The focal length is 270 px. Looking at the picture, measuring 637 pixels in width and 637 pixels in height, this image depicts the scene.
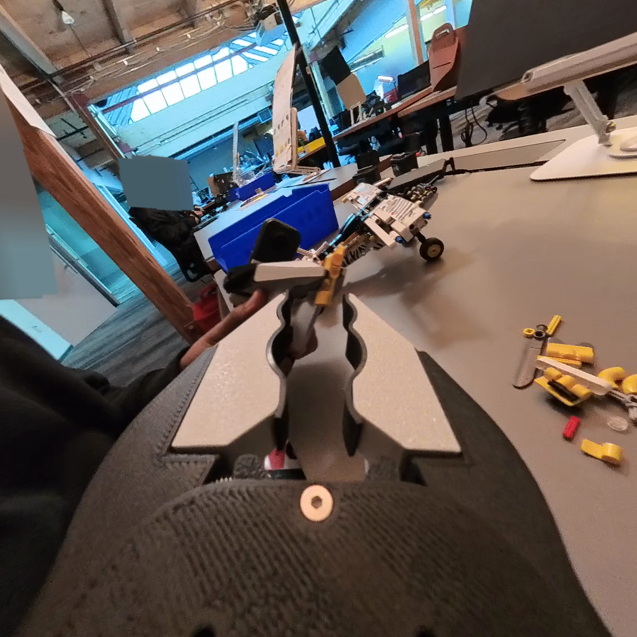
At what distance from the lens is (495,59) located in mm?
397

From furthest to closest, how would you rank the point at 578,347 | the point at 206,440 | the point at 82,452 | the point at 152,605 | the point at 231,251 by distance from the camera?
the point at 231,251
the point at 82,452
the point at 578,347
the point at 206,440
the point at 152,605

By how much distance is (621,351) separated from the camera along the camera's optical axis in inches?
7.30

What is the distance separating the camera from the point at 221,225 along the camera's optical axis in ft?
4.65

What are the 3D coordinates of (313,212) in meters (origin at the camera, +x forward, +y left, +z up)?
(0.596, 0.011, 0.235)

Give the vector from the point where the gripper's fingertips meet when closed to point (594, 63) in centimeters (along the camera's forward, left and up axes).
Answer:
(14.6, -30.9, 27.0)

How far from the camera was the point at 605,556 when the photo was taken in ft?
0.40

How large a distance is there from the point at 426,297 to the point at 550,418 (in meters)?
0.17

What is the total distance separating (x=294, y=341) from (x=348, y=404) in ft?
0.43

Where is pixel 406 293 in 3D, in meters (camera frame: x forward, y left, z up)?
(0.339, -0.112, 0.031)

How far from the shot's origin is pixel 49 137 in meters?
1.42

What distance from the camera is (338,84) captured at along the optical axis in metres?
2.48

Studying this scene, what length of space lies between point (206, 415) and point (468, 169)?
2.414ft

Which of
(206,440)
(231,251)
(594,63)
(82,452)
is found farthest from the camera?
(231,251)

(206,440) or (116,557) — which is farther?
(206,440)

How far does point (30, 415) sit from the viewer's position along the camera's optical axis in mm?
217

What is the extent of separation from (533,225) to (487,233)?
0.163 feet

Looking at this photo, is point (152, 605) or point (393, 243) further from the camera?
point (393, 243)

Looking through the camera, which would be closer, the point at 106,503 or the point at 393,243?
the point at 106,503

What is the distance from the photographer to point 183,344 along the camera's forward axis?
234.4 cm

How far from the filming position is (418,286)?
1.121 ft

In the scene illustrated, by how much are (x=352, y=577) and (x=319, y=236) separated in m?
0.64

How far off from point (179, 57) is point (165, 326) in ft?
16.38

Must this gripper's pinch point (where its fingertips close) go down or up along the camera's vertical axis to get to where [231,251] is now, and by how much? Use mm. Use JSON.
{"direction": "up", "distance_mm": 120}

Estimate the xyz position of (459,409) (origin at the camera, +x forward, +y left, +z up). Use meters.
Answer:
(0.072, -0.038, -0.025)

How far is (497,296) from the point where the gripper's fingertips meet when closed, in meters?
0.22

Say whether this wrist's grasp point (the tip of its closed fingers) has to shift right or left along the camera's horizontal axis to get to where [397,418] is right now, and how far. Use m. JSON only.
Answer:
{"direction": "right", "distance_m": 0.021}
